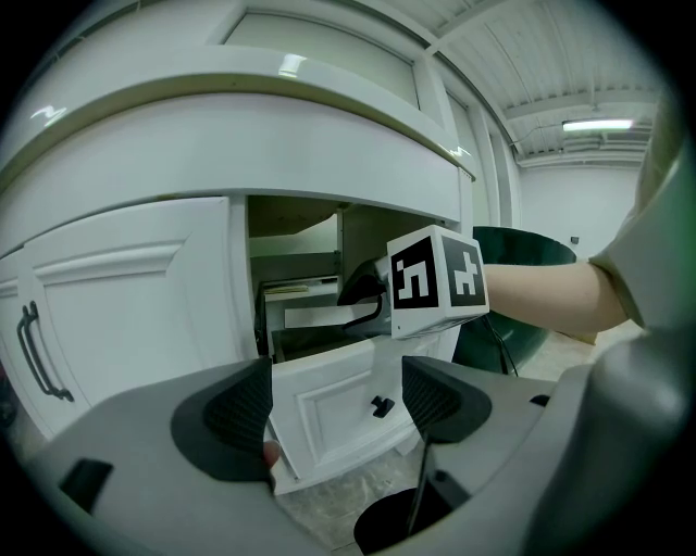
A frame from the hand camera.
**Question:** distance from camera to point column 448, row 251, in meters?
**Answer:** 0.106 meters

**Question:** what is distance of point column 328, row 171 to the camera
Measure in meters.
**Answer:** 0.116 meters

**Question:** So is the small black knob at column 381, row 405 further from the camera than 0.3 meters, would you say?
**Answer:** no

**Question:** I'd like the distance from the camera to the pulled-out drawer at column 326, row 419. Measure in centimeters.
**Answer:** 15.7 centimeters

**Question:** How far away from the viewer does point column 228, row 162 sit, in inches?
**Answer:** 3.3 inches

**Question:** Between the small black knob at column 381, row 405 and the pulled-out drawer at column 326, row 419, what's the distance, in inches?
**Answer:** 2.8 inches

